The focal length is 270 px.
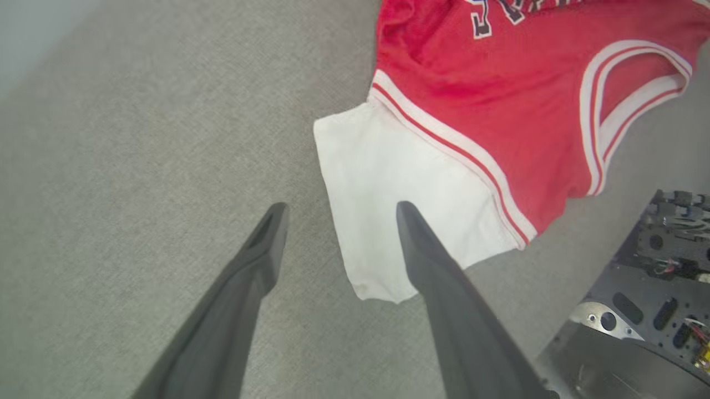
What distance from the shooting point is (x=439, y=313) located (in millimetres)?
69

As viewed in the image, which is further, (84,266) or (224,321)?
(84,266)

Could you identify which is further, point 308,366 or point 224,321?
point 308,366

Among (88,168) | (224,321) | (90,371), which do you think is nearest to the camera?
(224,321)

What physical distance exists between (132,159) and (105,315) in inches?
4.63

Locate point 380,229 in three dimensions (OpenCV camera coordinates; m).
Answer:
(0.020, 0.027, 0.196)

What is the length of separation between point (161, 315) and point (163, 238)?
5.5 cm

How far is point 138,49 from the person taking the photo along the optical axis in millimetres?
227

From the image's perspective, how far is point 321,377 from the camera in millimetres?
187

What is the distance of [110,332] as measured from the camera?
0.615 ft

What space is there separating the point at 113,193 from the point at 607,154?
0.390 metres

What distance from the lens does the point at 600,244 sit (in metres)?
0.214

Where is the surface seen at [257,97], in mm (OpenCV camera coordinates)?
(-74, -74, 210)

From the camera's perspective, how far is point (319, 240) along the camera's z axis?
0.195 meters

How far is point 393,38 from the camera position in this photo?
0.200m

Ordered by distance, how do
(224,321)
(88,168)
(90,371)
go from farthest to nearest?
(88,168) > (90,371) > (224,321)

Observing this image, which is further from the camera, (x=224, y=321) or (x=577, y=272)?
(x=577, y=272)

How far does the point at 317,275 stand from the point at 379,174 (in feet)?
0.280

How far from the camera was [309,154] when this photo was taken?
20.2 cm

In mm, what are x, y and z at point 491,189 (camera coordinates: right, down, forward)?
(100, -2, 194)

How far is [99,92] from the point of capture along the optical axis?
0.221 metres

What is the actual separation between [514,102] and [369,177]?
127mm

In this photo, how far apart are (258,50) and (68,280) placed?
231 millimetres
